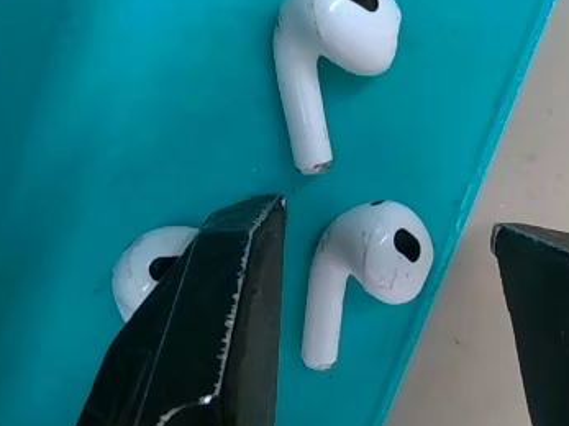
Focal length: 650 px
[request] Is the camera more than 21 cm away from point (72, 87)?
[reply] No
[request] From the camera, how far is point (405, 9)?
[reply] 10.0 cm
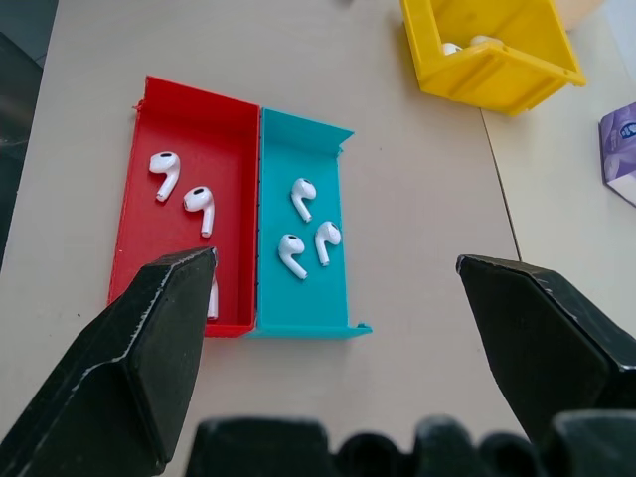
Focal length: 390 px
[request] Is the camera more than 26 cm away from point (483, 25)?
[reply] Yes
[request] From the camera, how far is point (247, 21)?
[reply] 33.6 cm
